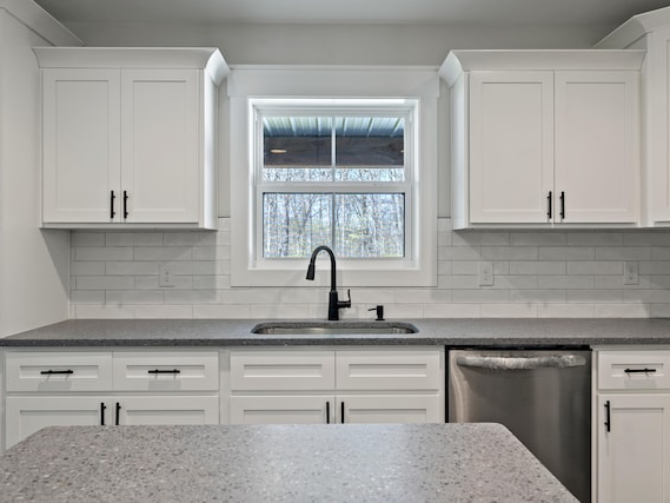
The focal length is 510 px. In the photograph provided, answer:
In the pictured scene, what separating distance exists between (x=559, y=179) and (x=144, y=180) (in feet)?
6.89

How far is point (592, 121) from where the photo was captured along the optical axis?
8.50 ft

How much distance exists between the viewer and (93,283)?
115 inches

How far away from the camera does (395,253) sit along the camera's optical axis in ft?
10.1

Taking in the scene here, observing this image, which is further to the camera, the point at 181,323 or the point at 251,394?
the point at 181,323

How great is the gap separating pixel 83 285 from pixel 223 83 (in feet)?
4.56

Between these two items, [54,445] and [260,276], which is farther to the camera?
[260,276]

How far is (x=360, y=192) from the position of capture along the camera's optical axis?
10.0 feet

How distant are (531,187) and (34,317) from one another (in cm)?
257

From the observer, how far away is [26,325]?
249cm

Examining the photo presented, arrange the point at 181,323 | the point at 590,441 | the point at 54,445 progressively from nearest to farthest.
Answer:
the point at 54,445 < the point at 590,441 < the point at 181,323

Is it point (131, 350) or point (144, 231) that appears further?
point (144, 231)

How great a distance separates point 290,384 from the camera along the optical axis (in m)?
2.32

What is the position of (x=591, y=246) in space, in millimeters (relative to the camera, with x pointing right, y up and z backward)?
(1469, 27, -2925)

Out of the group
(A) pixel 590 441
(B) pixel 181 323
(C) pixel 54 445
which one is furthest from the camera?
(B) pixel 181 323

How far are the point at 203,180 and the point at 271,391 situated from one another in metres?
1.10

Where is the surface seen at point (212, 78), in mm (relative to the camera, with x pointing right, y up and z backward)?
(-655, 926, -2760)

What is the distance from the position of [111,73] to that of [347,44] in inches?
50.6

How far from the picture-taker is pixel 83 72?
2.59 meters

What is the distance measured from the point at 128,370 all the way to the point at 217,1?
1897 millimetres

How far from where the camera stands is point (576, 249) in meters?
2.92

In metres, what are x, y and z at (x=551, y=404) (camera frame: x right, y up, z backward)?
(0.96, -0.68, -2.27)

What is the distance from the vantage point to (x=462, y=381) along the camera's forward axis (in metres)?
2.29
